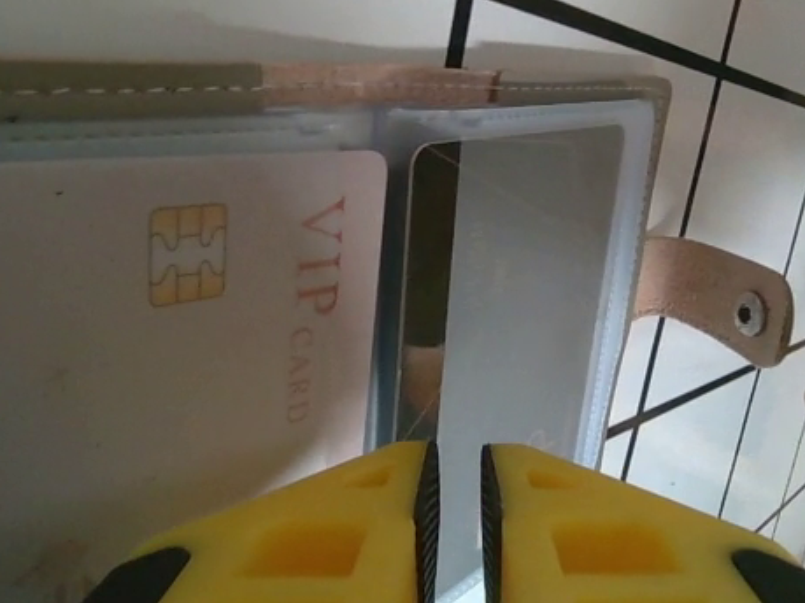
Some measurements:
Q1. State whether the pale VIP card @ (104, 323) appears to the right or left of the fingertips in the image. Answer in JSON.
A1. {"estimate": "left"}

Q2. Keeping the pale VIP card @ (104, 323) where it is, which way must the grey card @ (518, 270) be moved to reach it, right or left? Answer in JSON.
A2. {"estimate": "left"}

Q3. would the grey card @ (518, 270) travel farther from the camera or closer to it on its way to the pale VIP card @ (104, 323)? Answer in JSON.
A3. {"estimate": "closer"}

